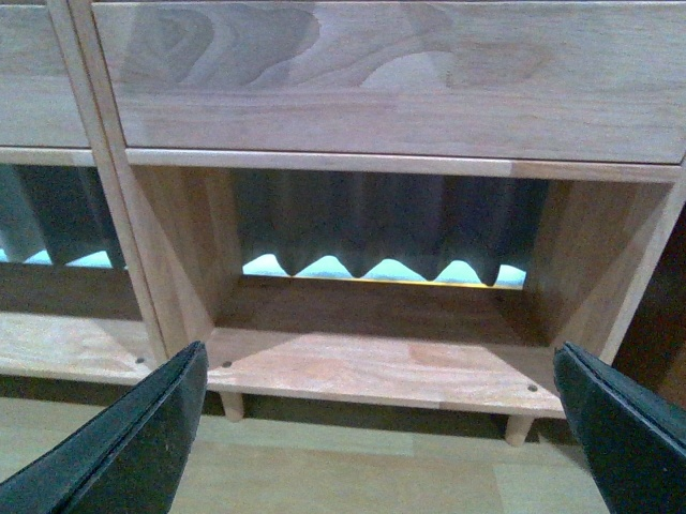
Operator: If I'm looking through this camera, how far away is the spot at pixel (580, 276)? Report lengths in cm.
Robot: Looks like 57.4 cm.
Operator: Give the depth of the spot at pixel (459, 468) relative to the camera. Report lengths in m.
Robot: I'd say 0.659 m.
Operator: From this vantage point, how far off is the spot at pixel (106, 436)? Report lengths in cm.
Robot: Somewhere near 6.9 cm.
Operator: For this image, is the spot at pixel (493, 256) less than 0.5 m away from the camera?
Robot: no
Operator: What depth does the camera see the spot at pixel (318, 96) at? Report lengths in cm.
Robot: About 38.1 cm.
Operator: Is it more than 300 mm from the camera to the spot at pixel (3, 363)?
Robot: yes
